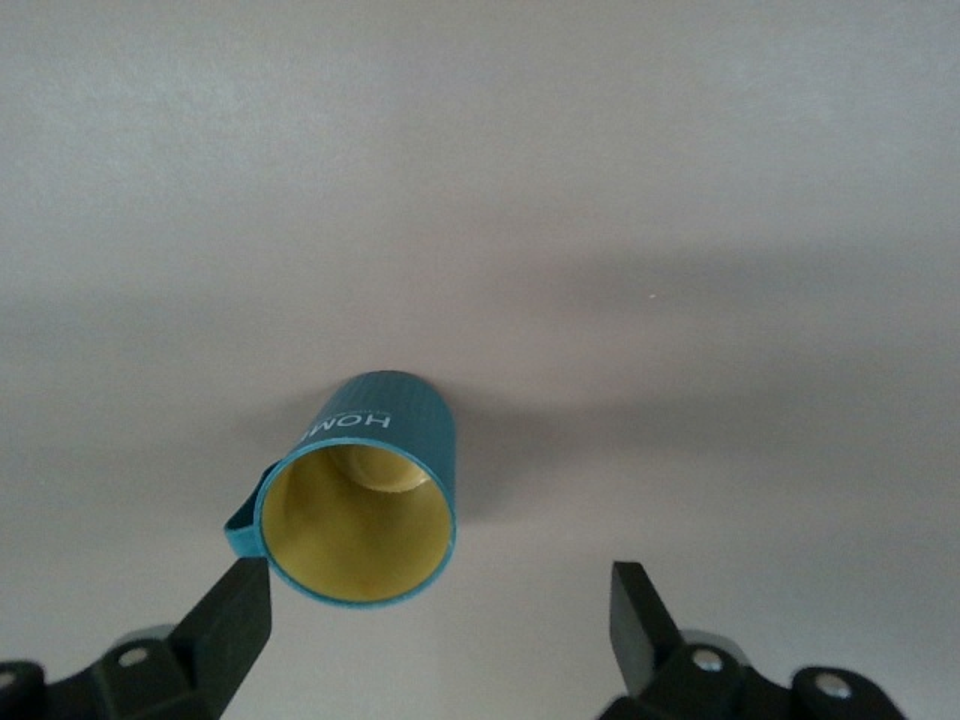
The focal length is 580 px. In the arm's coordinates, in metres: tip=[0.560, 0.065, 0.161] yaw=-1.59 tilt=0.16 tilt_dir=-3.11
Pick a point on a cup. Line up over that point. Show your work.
Cup: pixel (360, 488)
Going straight down, the gripper lands at: (458, 389)
Offset right in the picture ≈ -0.058 m
Offset up in the picture ≈ -0.058 m
Picture right, in the arm's axes = (cos(yaw), sin(yaw)) = (cos(-1.59), sin(-1.59)) = (-0.019, -1.000)
Picture up, in the arm's axes = (-sin(yaw), cos(yaw)) = (1.000, -0.019)
Move = offset right · picture right + offset up · picture up = -0.058 · (-0.019, -1.000) + (-0.058) · (1.000, -0.019) = (-0.057, 0.059) m
Goal = tip + move = (0.560, 0.065) + (-0.057, 0.059) = (0.503, 0.124) m
Length of the move = √((-0.057)² + 0.059²) = 0.082 m
Lined up to begin with (within 0.02 m)? 0.082 ≥ 0.02, so no
